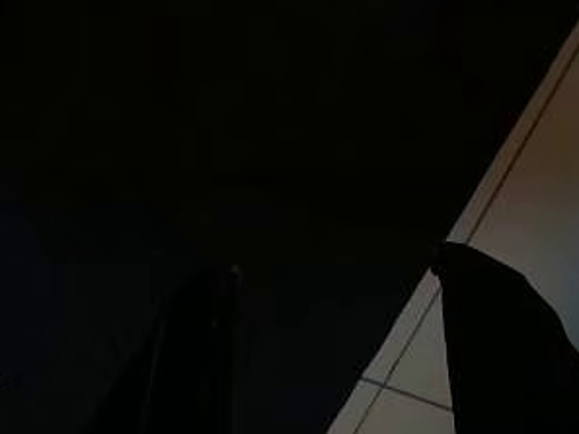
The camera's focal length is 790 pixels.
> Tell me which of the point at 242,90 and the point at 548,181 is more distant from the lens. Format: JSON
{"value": "point at 548,181"}
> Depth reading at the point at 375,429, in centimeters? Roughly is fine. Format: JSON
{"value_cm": 85}
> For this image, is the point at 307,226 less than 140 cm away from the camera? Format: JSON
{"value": true}
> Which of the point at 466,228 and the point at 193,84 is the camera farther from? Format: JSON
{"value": "point at 466,228"}
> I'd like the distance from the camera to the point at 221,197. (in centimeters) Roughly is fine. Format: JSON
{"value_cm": 69}
